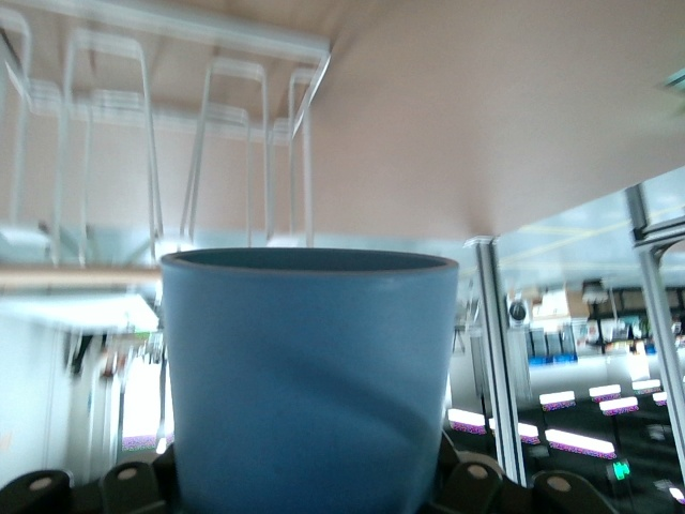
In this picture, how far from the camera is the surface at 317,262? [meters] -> Its depth is about 0.151 meters.
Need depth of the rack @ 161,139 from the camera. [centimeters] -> It's about 42.8 centimeters away.
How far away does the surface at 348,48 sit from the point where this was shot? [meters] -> Roughly 0.315 meters.
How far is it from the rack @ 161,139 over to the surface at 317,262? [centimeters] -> They're about 35.5 centimeters apart.
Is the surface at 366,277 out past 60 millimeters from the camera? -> yep
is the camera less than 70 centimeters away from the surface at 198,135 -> yep
